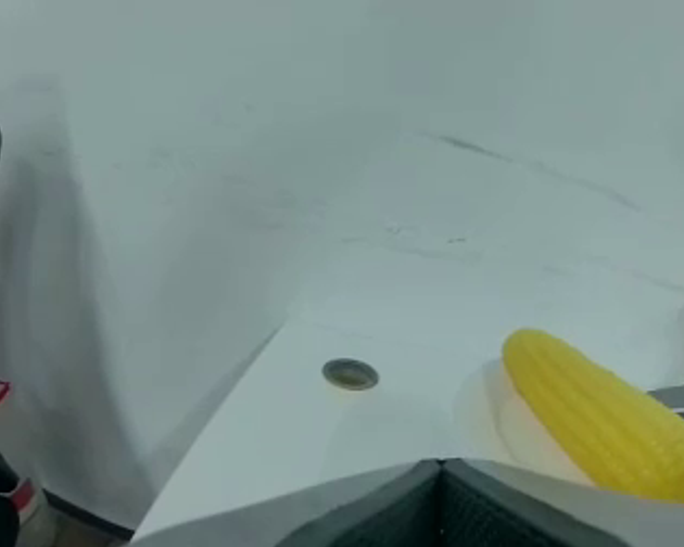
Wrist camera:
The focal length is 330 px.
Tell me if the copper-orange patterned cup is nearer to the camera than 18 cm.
copper-orange patterned cup not visible
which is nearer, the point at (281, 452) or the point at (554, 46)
the point at (281, 452)
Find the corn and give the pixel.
(604, 413)
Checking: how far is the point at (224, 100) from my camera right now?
about 46.4 cm
